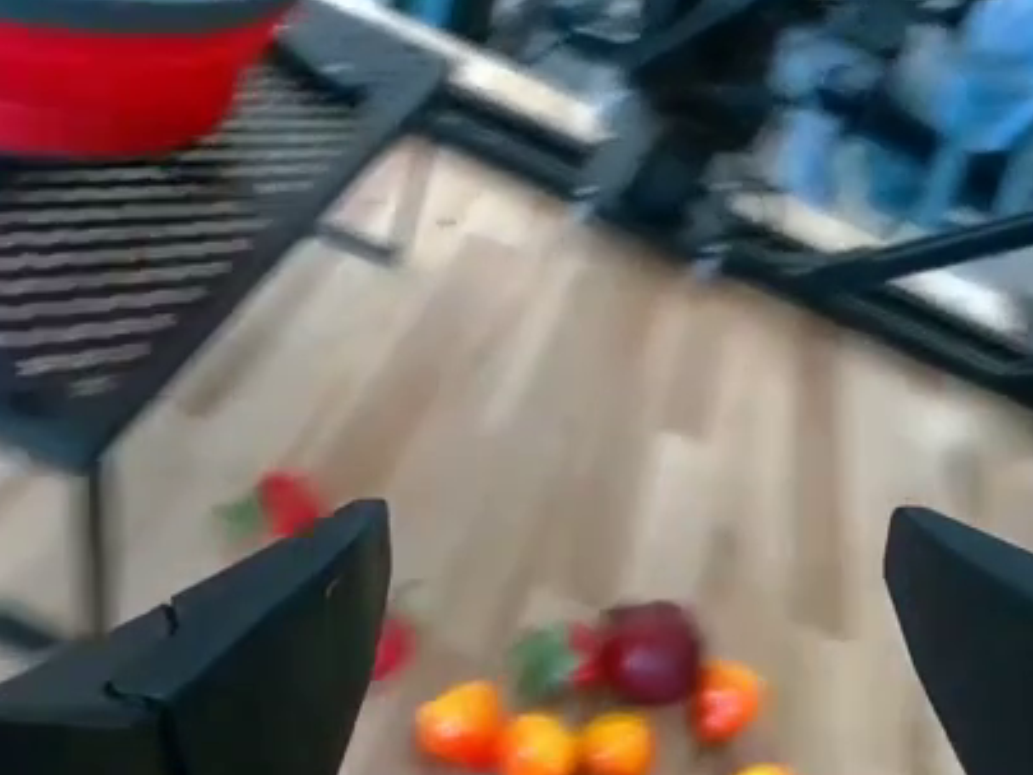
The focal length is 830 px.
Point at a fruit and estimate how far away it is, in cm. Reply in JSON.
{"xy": [646, 636], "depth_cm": 37.7}
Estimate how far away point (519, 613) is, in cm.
40.7
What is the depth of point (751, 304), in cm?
69.8
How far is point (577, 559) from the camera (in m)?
0.443
